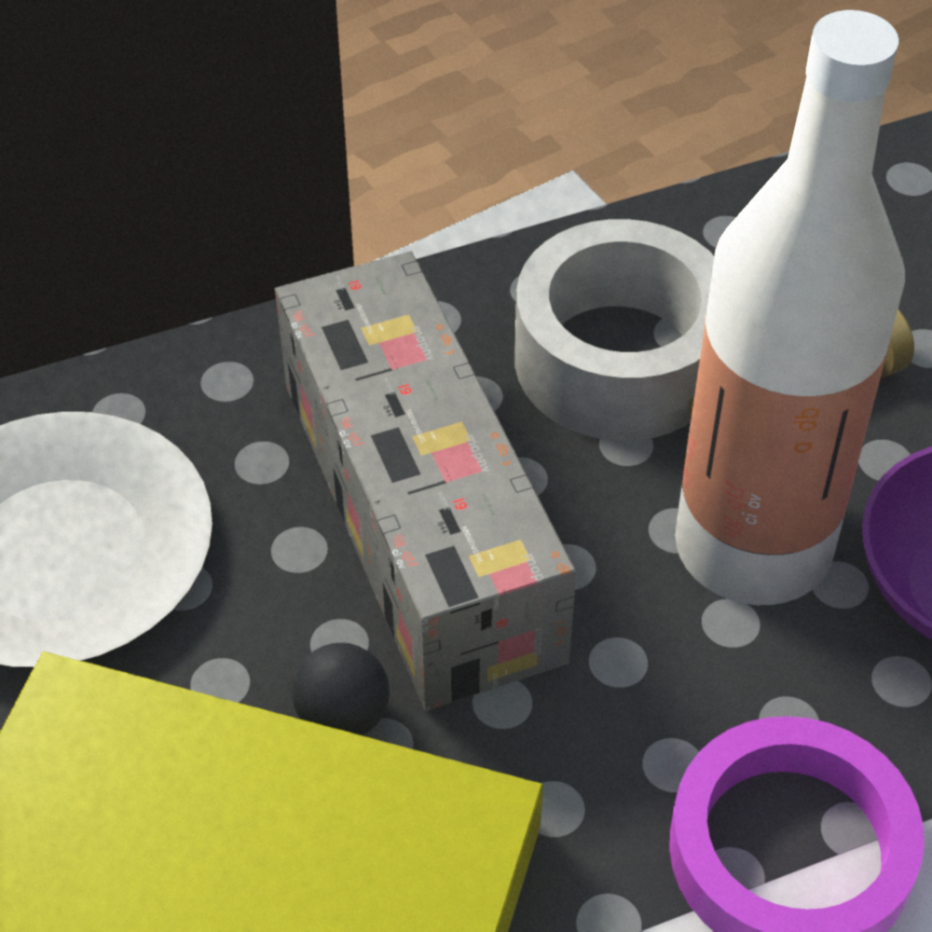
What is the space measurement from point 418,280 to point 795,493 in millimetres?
215

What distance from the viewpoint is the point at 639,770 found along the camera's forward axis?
2.706ft

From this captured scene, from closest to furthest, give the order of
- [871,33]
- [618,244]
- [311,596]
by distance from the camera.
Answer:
[871,33]
[311,596]
[618,244]

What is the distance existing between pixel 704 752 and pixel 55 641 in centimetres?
29.5

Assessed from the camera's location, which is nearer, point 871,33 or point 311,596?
point 871,33

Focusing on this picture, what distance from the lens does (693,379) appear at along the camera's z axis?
920 mm

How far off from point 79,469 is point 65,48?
376 mm

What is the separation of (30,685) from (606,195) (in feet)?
5.209

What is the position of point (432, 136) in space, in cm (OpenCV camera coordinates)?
(-4.1, -41.3, 236.2)

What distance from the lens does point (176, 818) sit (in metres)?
0.769

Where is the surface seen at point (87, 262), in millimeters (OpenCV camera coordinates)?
(-265, -142, 1318)

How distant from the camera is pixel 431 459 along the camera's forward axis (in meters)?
0.838

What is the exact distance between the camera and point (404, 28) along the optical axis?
2494 millimetres

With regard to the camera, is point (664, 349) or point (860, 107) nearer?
point (860, 107)

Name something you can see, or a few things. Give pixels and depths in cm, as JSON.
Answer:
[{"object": "box", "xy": [425, 481], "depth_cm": 83.0}]

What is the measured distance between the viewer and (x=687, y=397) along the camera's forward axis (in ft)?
3.046

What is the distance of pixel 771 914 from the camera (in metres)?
0.757

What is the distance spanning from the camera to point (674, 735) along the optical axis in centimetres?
83.6
